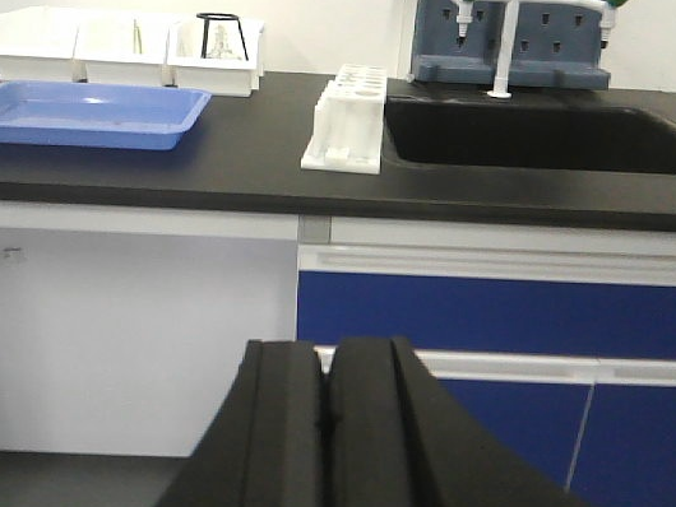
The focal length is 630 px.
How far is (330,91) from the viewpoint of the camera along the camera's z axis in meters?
0.77

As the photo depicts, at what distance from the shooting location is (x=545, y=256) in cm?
75.8

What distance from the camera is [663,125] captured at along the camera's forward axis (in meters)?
1.10

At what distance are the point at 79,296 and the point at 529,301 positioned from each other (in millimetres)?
811

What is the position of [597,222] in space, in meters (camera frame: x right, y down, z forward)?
(0.291, -0.036, 0.717)

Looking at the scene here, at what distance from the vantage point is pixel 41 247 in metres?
1.13

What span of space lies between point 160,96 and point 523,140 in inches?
26.54

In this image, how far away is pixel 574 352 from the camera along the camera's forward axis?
0.82m

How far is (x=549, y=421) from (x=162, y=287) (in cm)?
69.5

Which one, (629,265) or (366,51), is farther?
(366,51)

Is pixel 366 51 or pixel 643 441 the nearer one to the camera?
pixel 643 441

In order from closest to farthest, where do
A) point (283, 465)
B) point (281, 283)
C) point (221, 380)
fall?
point (283, 465)
point (281, 283)
point (221, 380)

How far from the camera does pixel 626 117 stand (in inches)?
46.43

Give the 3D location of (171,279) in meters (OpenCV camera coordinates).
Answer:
(-0.306, 0.048, 1.160)

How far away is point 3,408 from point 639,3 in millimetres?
1537

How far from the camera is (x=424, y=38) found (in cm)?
129.8

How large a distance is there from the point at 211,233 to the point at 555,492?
0.68 m

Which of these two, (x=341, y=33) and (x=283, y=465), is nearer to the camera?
(x=283, y=465)

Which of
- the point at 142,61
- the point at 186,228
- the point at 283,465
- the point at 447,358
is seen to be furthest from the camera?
the point at 142,61

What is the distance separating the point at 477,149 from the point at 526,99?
132mm

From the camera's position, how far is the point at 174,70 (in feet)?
3.57

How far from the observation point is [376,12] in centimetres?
130.5

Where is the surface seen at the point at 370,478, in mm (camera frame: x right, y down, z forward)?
(4, 29, 85)
